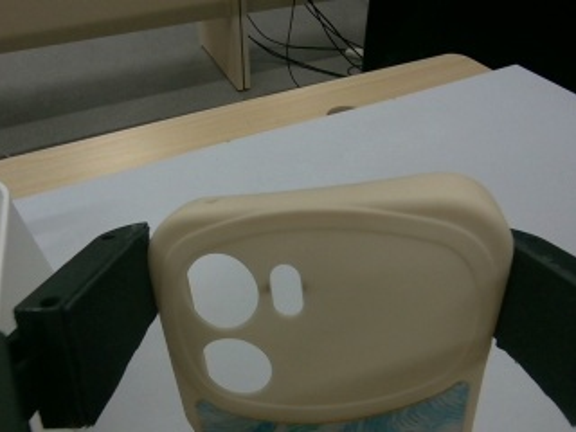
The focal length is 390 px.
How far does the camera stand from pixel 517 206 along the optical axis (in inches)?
13.29

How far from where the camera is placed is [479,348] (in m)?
0.084

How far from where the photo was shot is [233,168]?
36.7 centimetres

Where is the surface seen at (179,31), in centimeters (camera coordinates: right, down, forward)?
(-63.0, -106.7, 223.8)

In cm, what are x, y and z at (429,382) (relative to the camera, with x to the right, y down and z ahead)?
(3.1, 3.6, 8.5)

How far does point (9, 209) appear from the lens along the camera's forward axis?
0.185 m

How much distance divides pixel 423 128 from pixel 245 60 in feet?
4.649

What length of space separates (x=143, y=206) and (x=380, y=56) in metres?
1.266

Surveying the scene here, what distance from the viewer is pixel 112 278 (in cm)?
7.1

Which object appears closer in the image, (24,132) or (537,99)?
(537,99)

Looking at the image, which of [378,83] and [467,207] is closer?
[467,207]

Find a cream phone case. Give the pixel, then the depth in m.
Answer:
(332, 297), 0.082 m

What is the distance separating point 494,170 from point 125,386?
1.156 ft

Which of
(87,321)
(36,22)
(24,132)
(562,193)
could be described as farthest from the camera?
(24,132)

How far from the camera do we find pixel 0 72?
187.8 centimetres

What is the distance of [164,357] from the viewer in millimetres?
236

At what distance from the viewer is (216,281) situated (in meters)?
0.278

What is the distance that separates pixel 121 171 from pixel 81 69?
191.5 cm
